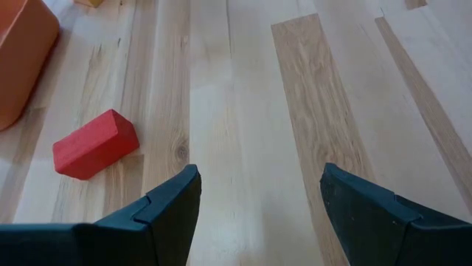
1. Side of the red block at <102, 141> with respect to the end effector: left or right?
left
2. What's the z-distance of the red block at <102, 141> from the camera in m?
0.195m
